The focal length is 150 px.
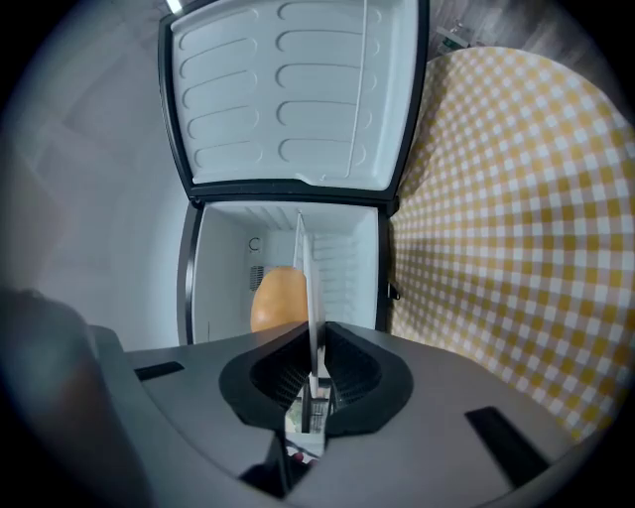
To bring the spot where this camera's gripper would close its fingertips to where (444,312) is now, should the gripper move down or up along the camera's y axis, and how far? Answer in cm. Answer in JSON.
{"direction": "down", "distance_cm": 3.4}

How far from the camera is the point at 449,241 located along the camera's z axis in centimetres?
16.9

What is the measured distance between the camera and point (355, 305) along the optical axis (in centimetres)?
40.5

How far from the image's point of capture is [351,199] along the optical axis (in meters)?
0.30

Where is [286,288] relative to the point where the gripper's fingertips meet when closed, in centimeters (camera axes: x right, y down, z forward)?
(-2.2, -1.9, 2.5)

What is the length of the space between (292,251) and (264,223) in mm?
136

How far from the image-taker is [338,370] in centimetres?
8.5

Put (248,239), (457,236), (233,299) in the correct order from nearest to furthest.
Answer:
(457,236), (233,299), (248,239)

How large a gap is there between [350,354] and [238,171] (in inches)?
12.58

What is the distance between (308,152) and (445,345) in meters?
0.36

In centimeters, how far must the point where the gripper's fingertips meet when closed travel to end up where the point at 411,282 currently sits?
23.8

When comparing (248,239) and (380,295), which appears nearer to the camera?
(380,295)

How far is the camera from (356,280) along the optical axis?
41.0 cm

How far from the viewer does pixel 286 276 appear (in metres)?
0.14

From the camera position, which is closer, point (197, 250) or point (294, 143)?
point (294, 143)

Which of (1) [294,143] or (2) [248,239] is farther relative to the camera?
(2) [248,239]

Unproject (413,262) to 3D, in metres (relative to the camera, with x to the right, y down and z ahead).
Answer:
(0.181, 0.022, 0.256)

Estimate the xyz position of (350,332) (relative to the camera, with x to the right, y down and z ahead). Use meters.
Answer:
(0.020, 0.051, 0.085)

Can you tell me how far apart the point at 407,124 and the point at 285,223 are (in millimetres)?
376

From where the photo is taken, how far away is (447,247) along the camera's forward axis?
0.17m

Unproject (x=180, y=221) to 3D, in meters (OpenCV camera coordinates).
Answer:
(-1.291, -0.273, 1.103)

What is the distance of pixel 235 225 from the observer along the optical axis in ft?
1.44

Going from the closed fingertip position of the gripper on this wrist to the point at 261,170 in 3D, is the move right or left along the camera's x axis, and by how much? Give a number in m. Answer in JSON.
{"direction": "left", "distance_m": 0.096}

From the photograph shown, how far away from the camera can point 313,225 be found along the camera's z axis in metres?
0.45

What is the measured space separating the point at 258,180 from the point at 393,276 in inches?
13.83

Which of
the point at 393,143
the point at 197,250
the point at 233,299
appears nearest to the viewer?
the point at 393,143

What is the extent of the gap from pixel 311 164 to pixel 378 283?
0.28 m
